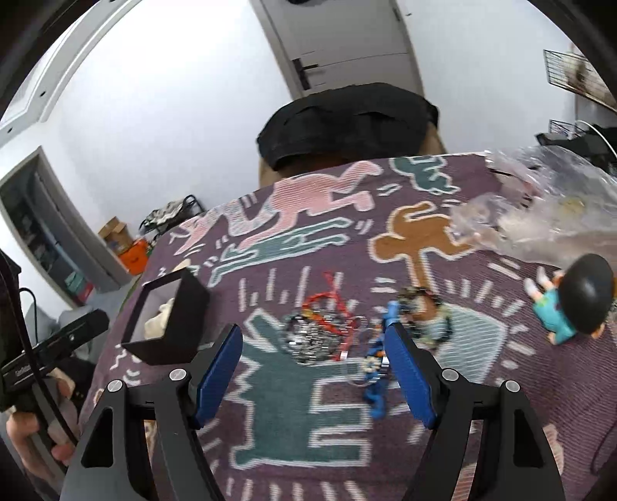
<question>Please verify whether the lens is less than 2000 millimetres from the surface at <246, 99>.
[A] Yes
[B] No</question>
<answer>A</answer>
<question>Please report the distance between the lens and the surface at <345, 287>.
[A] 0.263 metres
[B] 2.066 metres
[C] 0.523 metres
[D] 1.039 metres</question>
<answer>A</answer>
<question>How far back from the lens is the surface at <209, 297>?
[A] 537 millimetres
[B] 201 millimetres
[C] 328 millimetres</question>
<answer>C</answer>
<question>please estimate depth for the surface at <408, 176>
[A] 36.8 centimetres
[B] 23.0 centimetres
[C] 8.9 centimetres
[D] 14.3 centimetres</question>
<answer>A</answer>
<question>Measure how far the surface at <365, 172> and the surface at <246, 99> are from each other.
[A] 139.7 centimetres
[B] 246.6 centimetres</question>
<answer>A</answer>
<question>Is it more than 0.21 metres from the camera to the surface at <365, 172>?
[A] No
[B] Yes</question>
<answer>B</answer>
